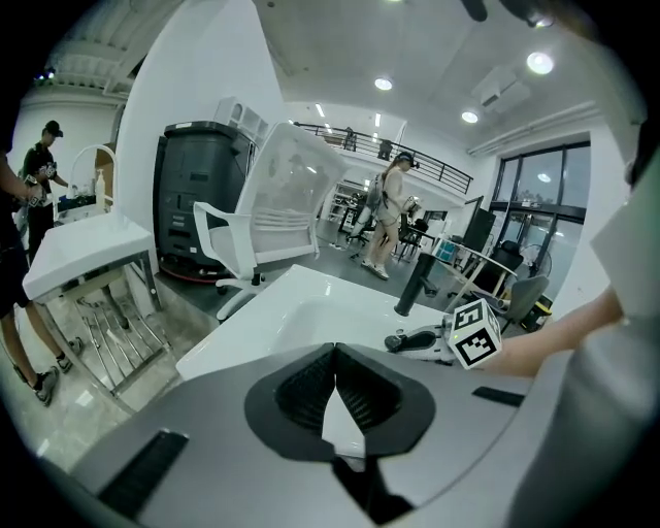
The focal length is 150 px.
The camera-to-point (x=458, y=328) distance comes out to 202 mm.
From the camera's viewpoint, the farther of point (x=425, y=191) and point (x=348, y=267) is point (x=425, y=191).
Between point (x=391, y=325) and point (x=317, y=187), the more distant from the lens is point (x=317, y=187).
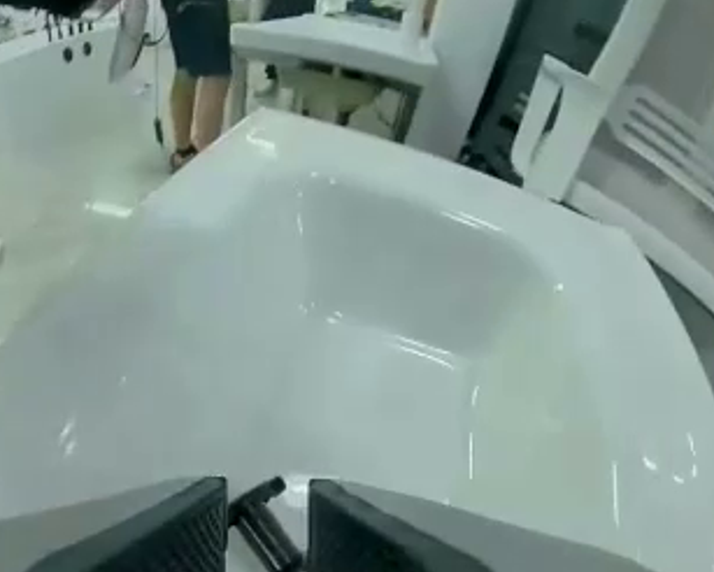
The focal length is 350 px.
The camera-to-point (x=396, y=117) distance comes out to 834 mm.
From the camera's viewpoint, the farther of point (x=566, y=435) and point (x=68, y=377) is point (x=566, y=435).
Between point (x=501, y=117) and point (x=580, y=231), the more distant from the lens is point (x=501, y=117).
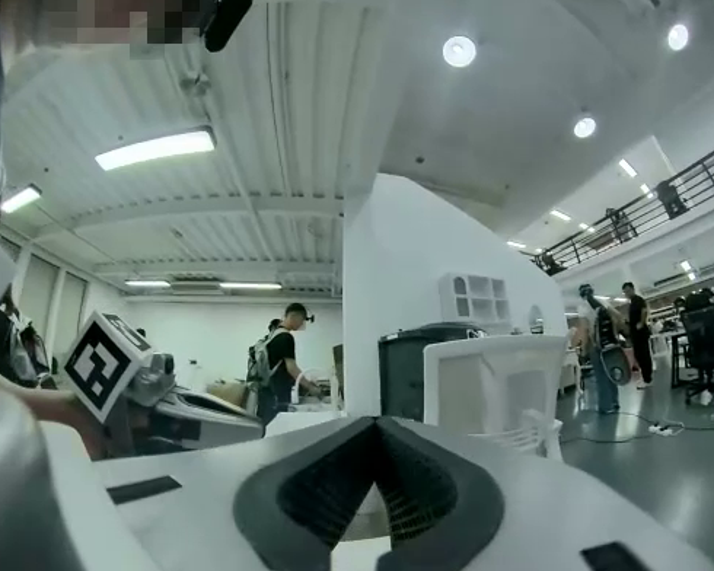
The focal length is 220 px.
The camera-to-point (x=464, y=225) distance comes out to 3199 mm.
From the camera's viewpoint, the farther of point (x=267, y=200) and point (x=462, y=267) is point (x=462, y=267).
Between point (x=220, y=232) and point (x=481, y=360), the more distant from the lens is point (x=220, y=232).
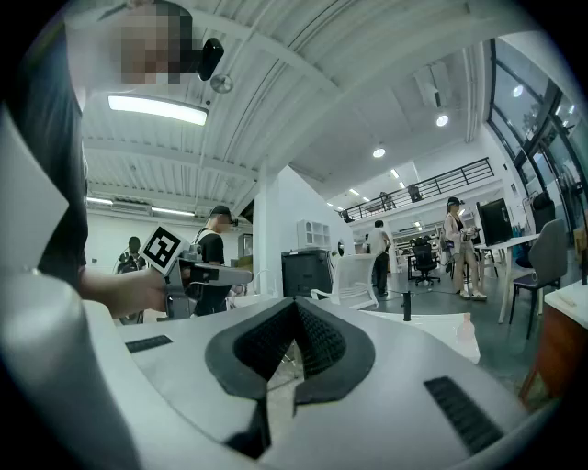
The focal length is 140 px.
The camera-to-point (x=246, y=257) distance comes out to 2656 mm.
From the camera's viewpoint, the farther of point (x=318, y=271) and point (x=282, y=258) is point (x=282, y=258).
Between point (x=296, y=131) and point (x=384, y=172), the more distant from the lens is point (x=384, y=172).
